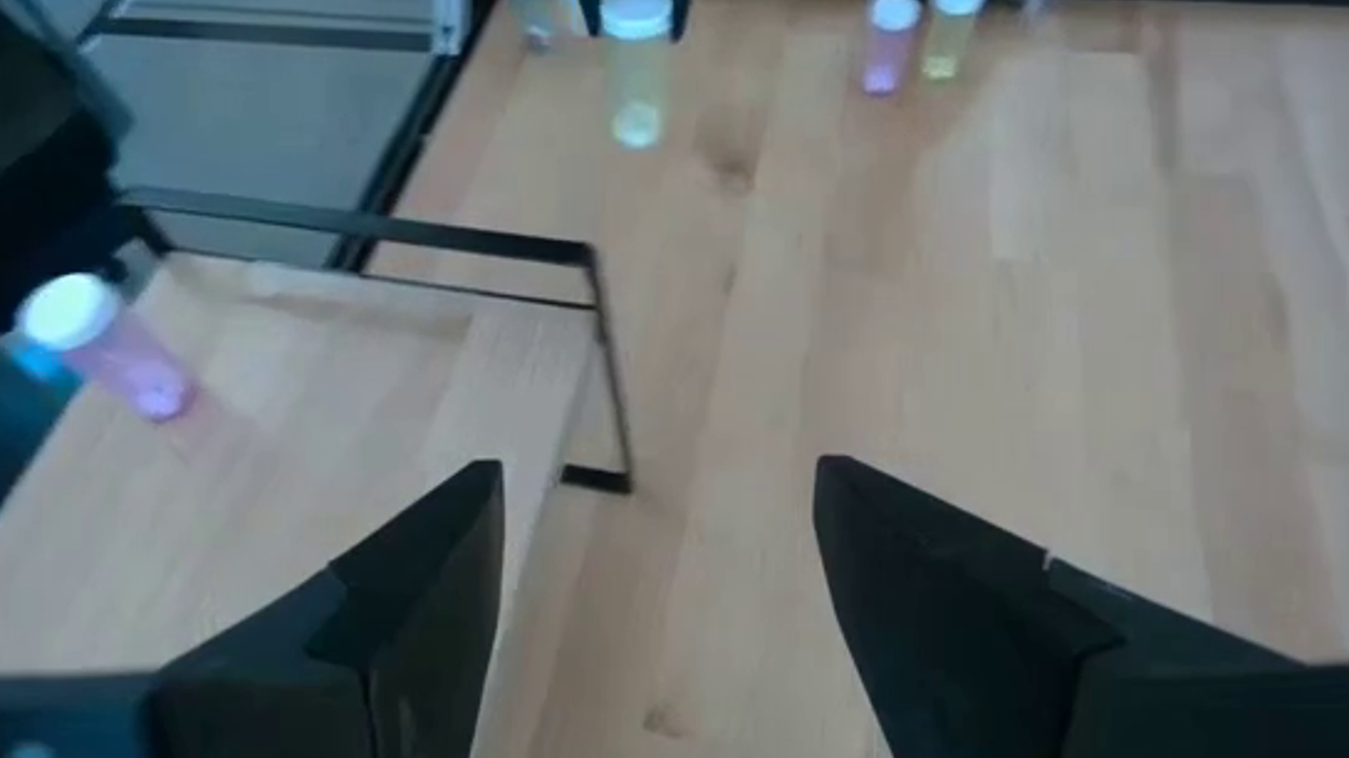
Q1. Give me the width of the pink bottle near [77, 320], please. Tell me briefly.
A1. Around 2.7 cm, I'd say.

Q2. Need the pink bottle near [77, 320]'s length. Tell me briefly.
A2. My estimate is 6.4 cm.

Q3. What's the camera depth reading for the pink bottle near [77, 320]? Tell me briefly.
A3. About 25.4 cm.

